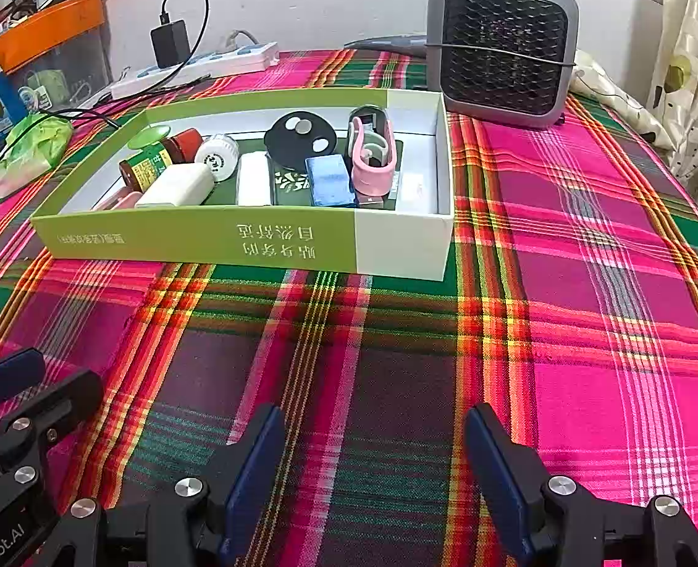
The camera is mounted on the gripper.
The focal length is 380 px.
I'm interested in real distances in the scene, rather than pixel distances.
Question: How far would I have to move to get from the spot at (384, 29) to the spot at (668, 388) in a straight line? Reply in plain English.
Answer: Between the spot at (384, 29) and the spot at (668, 388), the distance is 25.6 inches.

Question: distance from camera to the spot at (121, 305)? Reply in plain English.
Answer: From the viewpoint of this photo, the spot at (121, 305) is 6.4 inches away.

Question: Camera distance of the spot at (668, 388)? Reply in plain English.
Answer: The distance between the camera and the spot at (668, 388) comes out to 4.5 inches.

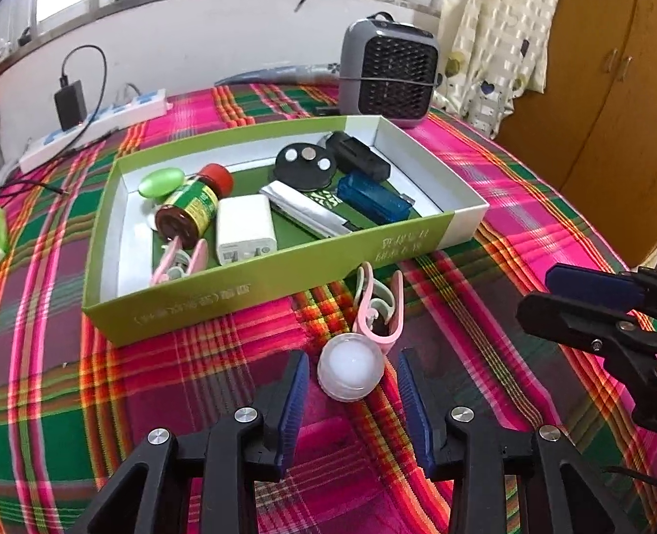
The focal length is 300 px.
Question: How far would I have to move to get from the spot at (541, 119) to the spot at (365, 480) in a straight line? Reply in plain English.
Answer: Between the spot at (541, 119) and the spot at (365, 480), the distance is 43.9 inches.

Question: distance from camera to the spot at (361, 372)? Reply in plain English.
Answer: From the viewpoint of this photo, the spot at (361, 372) is 4.5 inches away.

Question: Camera distance of the spot at (235, 300)? Reply in plain English.
Answer: The distance between the camera and the spot at (235, 300) comes out to 5.5 inches.

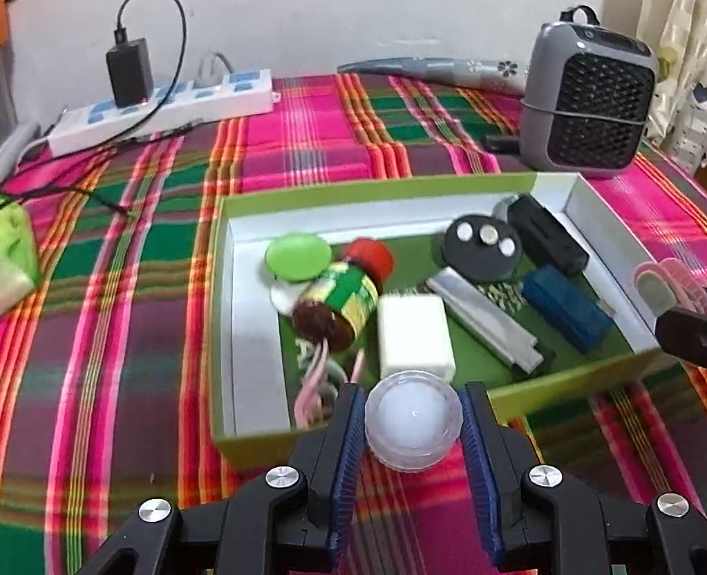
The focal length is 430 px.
Question: How far would I have to move to get from the spot at (250, 514) to the spot at (97, 440) in a straight line? Reply in plain English.
Answer: Between the spot at (250, 514) and the spot at (97, 440), the distance is 5.9 inches.

Question: distance from camera to the spot at (83, 432)? Reply in plain English.
Answer: From the viewpoint of this photo, the spot at (83, 432) is 6.7 inches away.

Question: Camera distance of the spot at (173, 302)? Reply in plain English.
Answer: The distance between the camera and the spot at (173, 302) comes out to 8.9 inches.

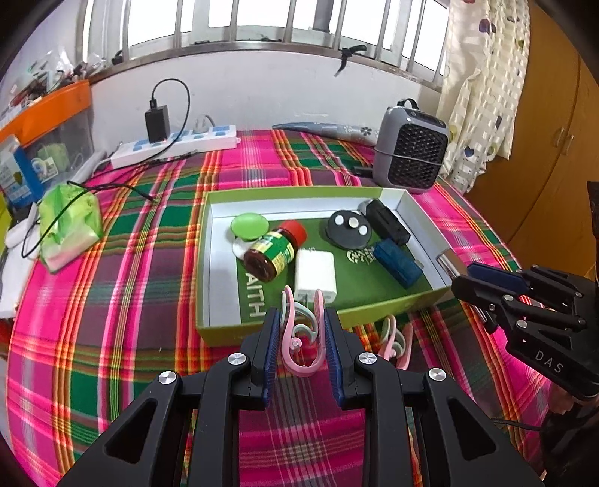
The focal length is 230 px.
Question: How far would I have to move to get from the spot at (271, 429) to the spot at (406, 212) in a straight line? Reply in plain English.
Answer: Between the spot at (271, 429) and the spot at (406, 212), the distance is 10.8 inches.

Question: distance from camera to the spot at (161, 315)? Reply in plain English.
Answer: From the viewpoint of this photo, the spot at (161, 315) is 6.3 inches away.

Question: Camera distance of the spot at (271, 429)? Reply in plain English.
Answer: The distance between the camera and the spot at (271, 429) comes out to 4.6 inches.

